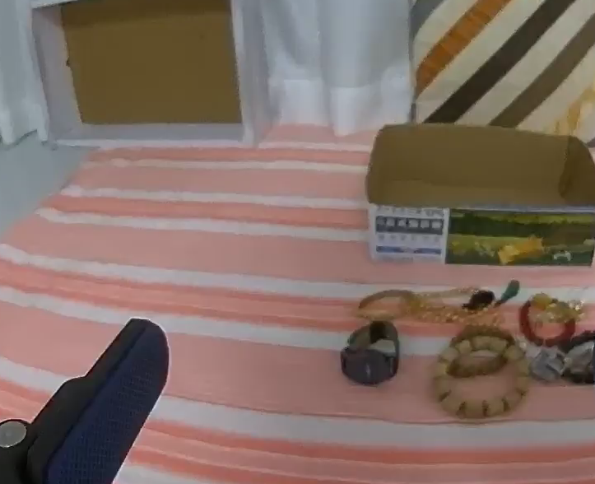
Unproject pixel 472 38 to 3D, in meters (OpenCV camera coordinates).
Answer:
(0.288, -0.338, 0.761)

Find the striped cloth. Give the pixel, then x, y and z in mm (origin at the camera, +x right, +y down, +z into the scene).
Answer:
[217,228], at (-109, -17, 686)

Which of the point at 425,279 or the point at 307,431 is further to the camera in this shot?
the point at 425,279

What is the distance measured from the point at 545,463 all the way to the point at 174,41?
35.73 inches

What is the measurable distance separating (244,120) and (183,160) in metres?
0.131

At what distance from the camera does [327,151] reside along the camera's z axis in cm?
86.1

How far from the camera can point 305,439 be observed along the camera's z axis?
0.401 m

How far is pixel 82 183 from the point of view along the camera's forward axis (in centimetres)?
83.8

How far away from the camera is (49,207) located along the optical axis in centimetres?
76.6

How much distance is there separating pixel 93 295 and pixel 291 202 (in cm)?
31.0

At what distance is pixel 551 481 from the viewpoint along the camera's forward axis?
32.8 centimetres

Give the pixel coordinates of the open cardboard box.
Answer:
(485, 195)

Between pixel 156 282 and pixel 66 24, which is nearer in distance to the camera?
pixel 156 282

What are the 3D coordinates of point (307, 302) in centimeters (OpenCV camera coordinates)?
(1.0, 6.5, 54.8)

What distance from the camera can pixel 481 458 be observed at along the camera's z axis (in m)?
0.360

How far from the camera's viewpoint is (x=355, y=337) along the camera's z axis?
0.476m

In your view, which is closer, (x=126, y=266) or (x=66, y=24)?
(x=126, y=266)

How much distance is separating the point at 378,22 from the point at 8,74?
810 millimetres

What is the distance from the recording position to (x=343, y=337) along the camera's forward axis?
0.499 m

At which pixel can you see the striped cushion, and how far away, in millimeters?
[513, 39], 742 millimeters
